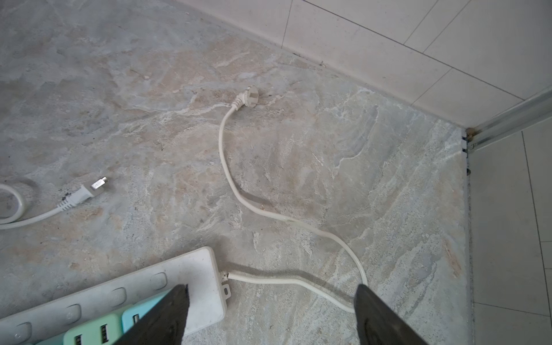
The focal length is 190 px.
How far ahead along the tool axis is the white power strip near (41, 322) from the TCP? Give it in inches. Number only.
2.1
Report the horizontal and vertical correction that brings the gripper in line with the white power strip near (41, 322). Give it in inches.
left by 9.2, down by 4.7
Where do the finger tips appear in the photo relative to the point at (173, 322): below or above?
above
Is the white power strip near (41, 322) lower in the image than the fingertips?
yes
